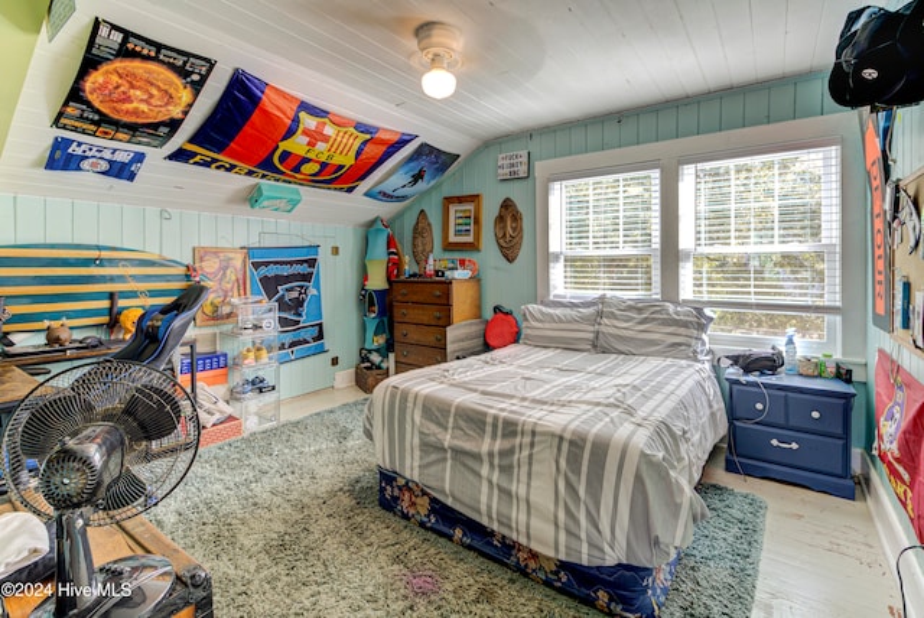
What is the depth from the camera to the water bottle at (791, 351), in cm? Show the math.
Edges: (790, 328), (791, 374)
Real size across the line of sight ~ 28.4 cm
Apparent size = sqrt((791 - 790)**2 + (374 - 328)**2) = 46 px
Focal length ~ 460 px
Depth = focal length * real size / apparent size = 460 * 28.4 / 46 = 284.0 cm
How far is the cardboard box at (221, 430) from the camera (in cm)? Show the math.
Edges: (200, 437), (242, 424)
Real size across the line of sight ~ 31.0 cm
Apparent size = sqrt((242 - 200)**2 + (437 - 424)**2) = 44 px
Depth = focal length * real size / apparent size = 460 * 31.0 / 44 = 324.1 cm
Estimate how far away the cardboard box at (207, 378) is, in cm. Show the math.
Edges: (180, 381), (228, 374)
Real size across the line of sight ~ 38.8 cm
Apparent size = sqrt((228 - 180)**2 + (381 - 374)**2) = 49 px
Depth = focal length * real size / apparent size = 460 * 38.8 / 49 = 364.2 cm
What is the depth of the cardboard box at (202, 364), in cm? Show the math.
Edges: (179, 365), (228, 359)
Real size across the line of sight ~ 38.0 cm
Apparent size = sqrt((228 - 179)**2 + (365 - 359)**2) = 49 px
Depth = focal length * real size / apparent size = 460 * 38.0 / 49 = 356.7 cm
